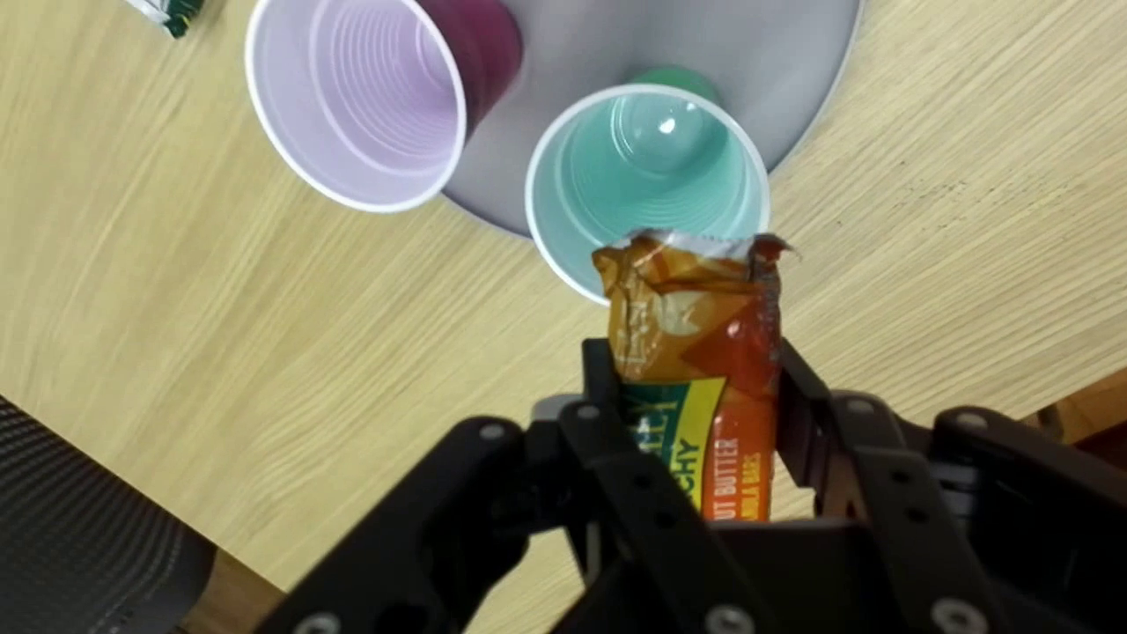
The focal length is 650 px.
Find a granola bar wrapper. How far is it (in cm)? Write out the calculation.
Pixel: (690, 287)
Endpoints: (617, 372), (777, 379)
Size in pixels = sqrt((777 - 617)**2 + (379 - 372)**2) = 160 px
Real size ~ 3.7 cm
Distance = focal length * real size / size in pixels = 650 * 3.7 / 160 = 15.0 cm
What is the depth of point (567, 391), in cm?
44.8
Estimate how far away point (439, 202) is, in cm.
40.3
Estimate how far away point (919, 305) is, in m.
0.362
